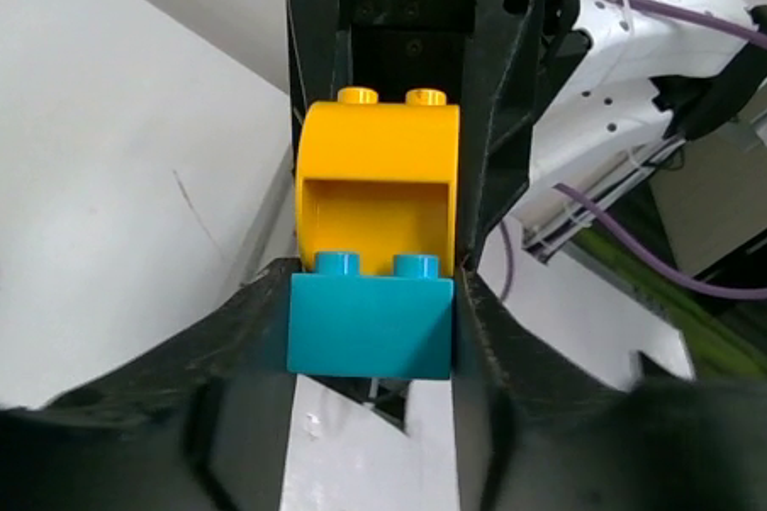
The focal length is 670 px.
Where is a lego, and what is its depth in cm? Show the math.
Pixel: (357, 323)
Edge pixels: (368, 375), (371, 277)
Span in the image = √((371 - 368)² + (375 - 277)²) = 98 px
True span ≈ 1.8 cm
Distance from the camera = focal length × true span / span in the image = 670 × 1.8 / 98 = 12.3 cm
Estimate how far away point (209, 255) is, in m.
0.562
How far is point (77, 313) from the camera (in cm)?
45.7
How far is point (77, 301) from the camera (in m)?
0.462
